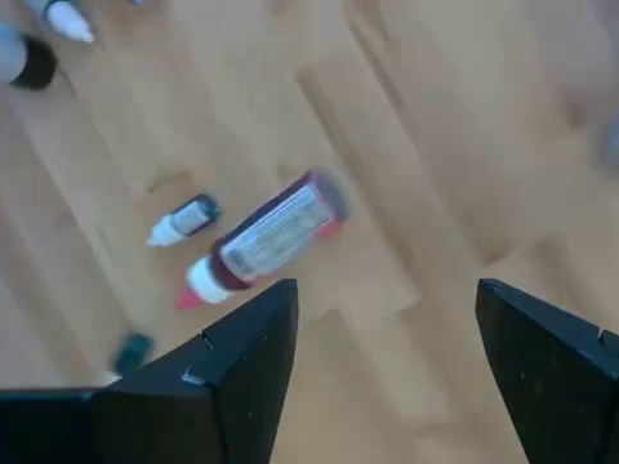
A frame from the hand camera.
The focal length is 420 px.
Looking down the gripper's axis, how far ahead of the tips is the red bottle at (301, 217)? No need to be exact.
Approx. 5 in.

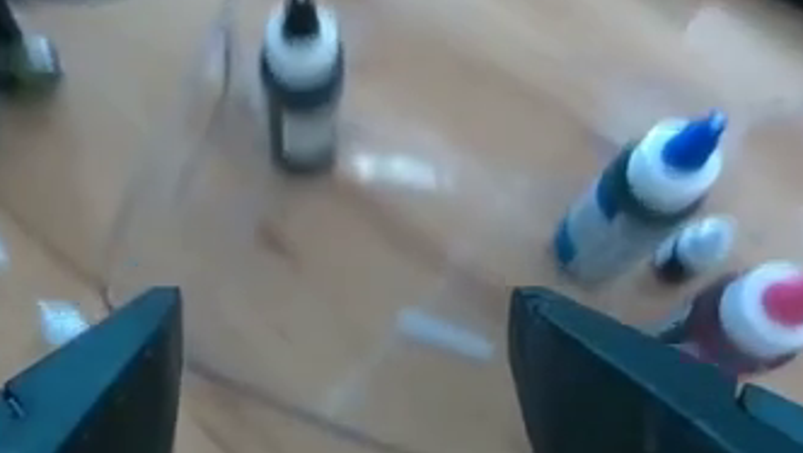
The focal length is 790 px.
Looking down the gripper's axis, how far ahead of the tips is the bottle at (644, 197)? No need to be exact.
Approx. 7 in.

